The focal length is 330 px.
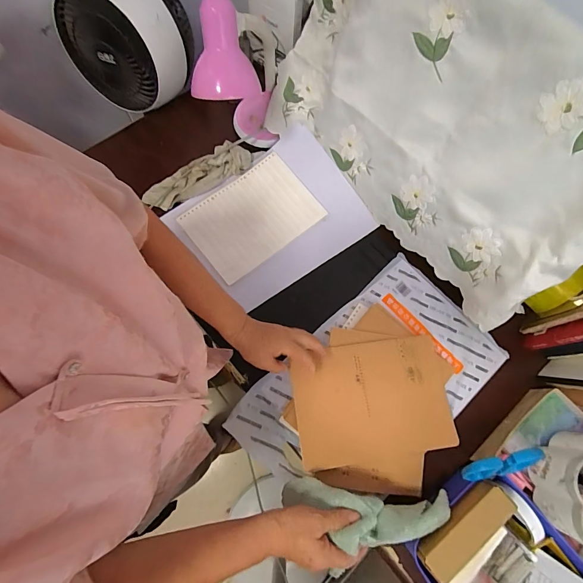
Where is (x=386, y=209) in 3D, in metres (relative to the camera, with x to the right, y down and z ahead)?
(0.190, -0.163, 0.664)

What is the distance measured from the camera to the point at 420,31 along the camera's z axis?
0.494 m

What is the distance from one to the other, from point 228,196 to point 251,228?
89 millimetres

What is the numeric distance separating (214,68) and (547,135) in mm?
489

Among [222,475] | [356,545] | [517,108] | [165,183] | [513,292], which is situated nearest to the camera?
[356,545]

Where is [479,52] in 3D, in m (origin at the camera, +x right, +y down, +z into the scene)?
(0.263, -0.335, 0.468)

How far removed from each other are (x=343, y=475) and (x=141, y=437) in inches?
14.68

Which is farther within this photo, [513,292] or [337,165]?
[337,165]

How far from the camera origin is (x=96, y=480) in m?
0.221

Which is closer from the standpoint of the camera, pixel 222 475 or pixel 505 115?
pixel 505 115

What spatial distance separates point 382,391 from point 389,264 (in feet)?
0.801

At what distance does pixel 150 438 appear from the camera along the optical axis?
263 mm

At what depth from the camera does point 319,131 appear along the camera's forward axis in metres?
0.680

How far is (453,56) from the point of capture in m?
0.485

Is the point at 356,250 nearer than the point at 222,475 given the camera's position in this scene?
Yes

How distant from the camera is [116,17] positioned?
0.594 meters

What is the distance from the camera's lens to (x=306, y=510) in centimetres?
41.4

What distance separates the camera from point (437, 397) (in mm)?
556

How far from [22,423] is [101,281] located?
108mm

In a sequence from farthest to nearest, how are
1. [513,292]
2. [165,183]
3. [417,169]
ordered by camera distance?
[165,183] → [417,169] → [513,292]

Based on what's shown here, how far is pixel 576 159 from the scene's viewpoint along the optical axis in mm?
441

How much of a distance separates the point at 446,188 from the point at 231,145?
16.90 inches

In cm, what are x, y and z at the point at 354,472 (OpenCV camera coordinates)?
(9.8, 28.4, 52.4)
